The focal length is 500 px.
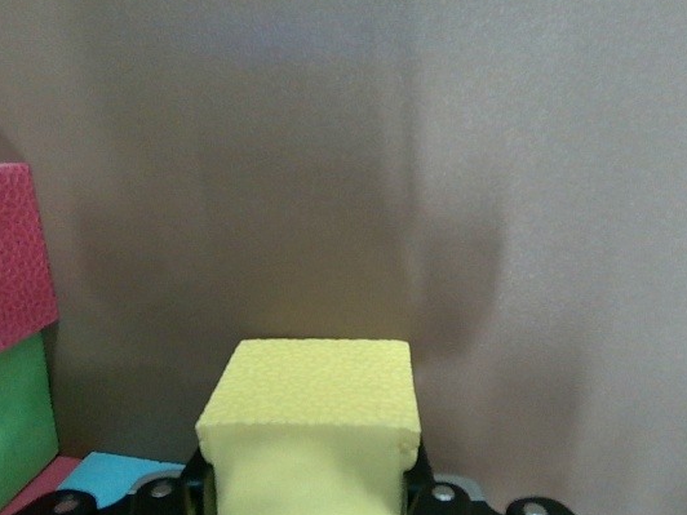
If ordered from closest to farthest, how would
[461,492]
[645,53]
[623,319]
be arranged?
1. [461,492]
2. [645,53]
3. [623,319]

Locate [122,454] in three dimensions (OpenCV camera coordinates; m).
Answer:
(-0.092, 0.082, 0.204)

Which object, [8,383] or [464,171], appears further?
[8,383]

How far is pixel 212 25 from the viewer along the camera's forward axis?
156mm

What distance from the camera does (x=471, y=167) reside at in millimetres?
157

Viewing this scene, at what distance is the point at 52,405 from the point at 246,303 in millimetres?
98

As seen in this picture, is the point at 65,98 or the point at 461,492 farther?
the point at 65,98

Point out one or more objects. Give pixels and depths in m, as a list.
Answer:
- yellow foam cube [307, 466]: 0.126 m

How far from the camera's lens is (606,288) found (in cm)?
16.1

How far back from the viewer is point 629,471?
0.18 meters

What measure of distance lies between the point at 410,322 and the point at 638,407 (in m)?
0.09

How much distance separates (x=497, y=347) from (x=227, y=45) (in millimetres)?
132

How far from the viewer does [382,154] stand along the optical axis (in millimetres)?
159

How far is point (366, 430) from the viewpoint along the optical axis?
0.12 metres

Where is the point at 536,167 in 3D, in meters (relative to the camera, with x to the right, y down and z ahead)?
(0.059, -0.028, 0.154)

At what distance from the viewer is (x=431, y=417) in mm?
181

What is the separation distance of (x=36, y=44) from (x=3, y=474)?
15.1 cm

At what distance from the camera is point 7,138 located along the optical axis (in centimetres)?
17.4
